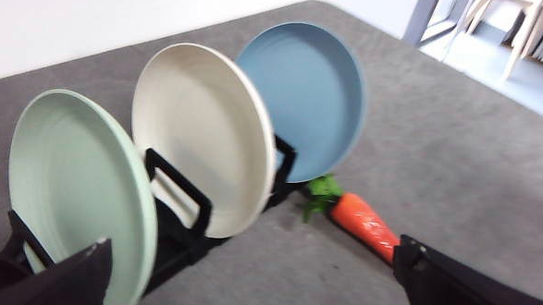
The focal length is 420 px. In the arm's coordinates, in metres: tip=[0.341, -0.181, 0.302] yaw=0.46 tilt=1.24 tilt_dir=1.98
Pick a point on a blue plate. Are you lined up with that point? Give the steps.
Blue plate: at (307, 78)
Where the gripper would land if lowered vertically: below the image
Offset right in the image ≈ 0.087 m
Offset up in the image ≈ 0.400 m
Image right, in the arm's axes = (cos(yaw), sin(yaw)) = (cos(0.46), sin(0.46)) = (0.896, 0.444)
Image up, in the arm's axes = (-sin(yaw), cos(yaw)) = (-0.444, 0.896)
Move = offset right × image right + offset up × image up = 0.087 × (0.896, 0.444) + 0.400 × (-0.444, 0.896) = (-0.100, 0.397) m
Goal = tip + move = (0.341, -0.181) + (-0.100, 0.397) = (0.241, 0.216) m
Length of the move = √((-0.100)² + 0.397²) = 0.409 m
Lined up (within 0.02 m)? 0.409 ≥ 0.02, so no
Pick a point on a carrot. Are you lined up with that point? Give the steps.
Carrot: at (351, 212)
Where the gripper would land if lowered vertically: below the image
Offset right in the image ≈ 0.149 m
Offset up in the image ≈ 0.270 m
Image right, in the arm's axes = (cos(yaw), sin(yaw)) = (cos(0.46), sin(0.46)) = (0.896, 0.444)
Image up, in the arm's axes = (-sin(yaw), cos(yaw)) = (-0.444, 0.896)
Move = offset right × image right + offset up × image up = 0.149 × (0.896, 0.444) + 0.270 × (-0.444, 0.896) = (0.014, 0.308) m
Goal = tip + move = (0.341, -0.181) + (0.014, 0.308) = (0.355, 0.127) m
Length of the move = √(0.014² + 0.308²) = 0.308 m
Lined up (within 0.02 m)? 0.308 ≥ 0.02, so no
